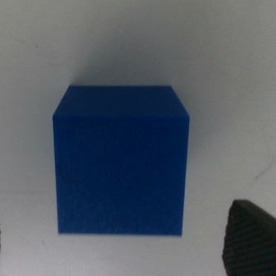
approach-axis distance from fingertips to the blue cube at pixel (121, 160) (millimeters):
25
